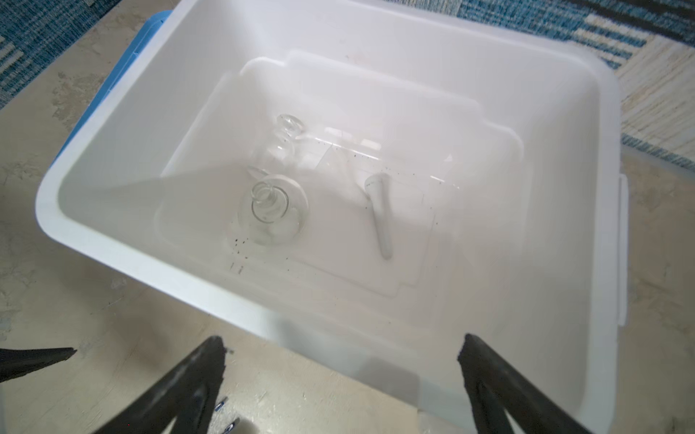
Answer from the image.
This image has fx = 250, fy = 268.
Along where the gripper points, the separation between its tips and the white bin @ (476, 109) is 18.0 centimeters.
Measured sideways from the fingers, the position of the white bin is 12.6 centimeters right.
